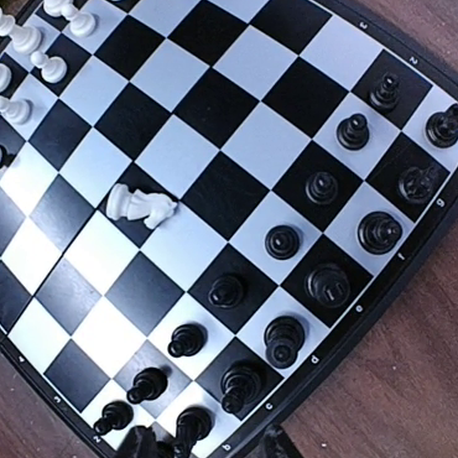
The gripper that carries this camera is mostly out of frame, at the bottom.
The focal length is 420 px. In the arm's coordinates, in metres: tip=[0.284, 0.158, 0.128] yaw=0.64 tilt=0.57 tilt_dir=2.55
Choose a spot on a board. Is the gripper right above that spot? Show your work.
Board: pixel (211, 88)
Going straight down, the gripper lands at: (251, 358)
Gap right in the picture ≈ -0.016 m
Gap up in the picture ≈ 0.134 m
Picture right, in the arm's axes = (cos(yaw), sin(yaw)) = (cos(0.64), sin(0.64)) = (0.802, 0.597)
Picture up, in the arm's axes = (-sin(yaw), cos(yaw)) = (-0.597, 0.802)
Move = gap right × picture right + gap up × picture up = -0.016 × (0.802, 0.597) + 0.134 × (-0.597, 0.802) = (-0.093, 0.098) m
Target = tip + move = (0.284, 0.158) + (-0.093, 0.098) = (0.191, 0.256) m
Distance to move = √((-0.093)² + 0.098²) = 0.135 m
Lined up (within 0.02 m)? 0.135 ≥ 0.02, so no
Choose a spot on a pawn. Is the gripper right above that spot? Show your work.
Pawn: pixel (15, 110)
Going straight down, the gripper lands at: (251, 358)
Gap right in the picture ≈ -0.131 m
Gap up in the picture ≈ 0.135 m
Picture right, in the arm's axes = (cos(yaw), sin(yaw)) = (cos(0.64), sin(0.64)) = (0.802, 0.597)
Picture up, in the arm's axes = (-sin(yaw), cos(yaw)) = (-0.597, 0.802)
Move = gap right × picture right + gap up × picture up = -0.131 × (0.802, 0.597) + 0.135 × (-0.597, 0.802) = (-0.186, 0.030) m
Target = tip + move = (0.284, 0.158) + (-0.186, 0.030) = (0.098, 0.188) m
Distance to move = √((-0.186)² + 0.030²) = 0.188 m
Lined up (within 0.02 m)? 0.188 ≥ 0.02, so no
